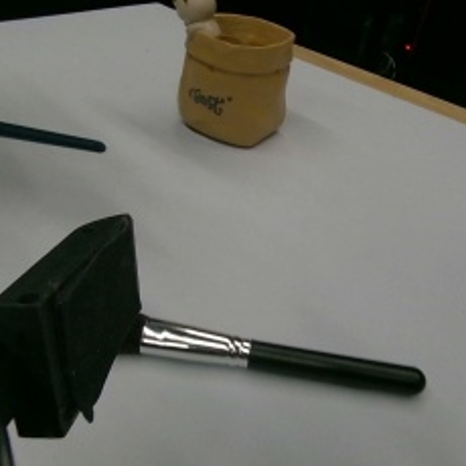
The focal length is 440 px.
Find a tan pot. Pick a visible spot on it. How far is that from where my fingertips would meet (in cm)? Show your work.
Where the fingertips would meet: at (301, 248), depth ~ 11.2 cm
Tan pot: at (236, 75), depth ~ 30.0 cm
Ahead = object depth - fingertip depth = 30.0 - 11.2 = 18.8 cm
Right of the fingertips ~ -3.0 cm
Down from the fingertips ~ -10.7 cm
Total distance = sqrt(ahead**2 + right**2 + down**2) = sqrt(18.8**2 + (-3.0)**2 + (-10.7)**2) = 21.8 cm
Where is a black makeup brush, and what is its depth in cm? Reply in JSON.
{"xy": [284, 357], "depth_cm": 18.1}
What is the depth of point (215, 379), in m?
0.182
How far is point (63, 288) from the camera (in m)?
0.068
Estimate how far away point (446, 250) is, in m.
0.266
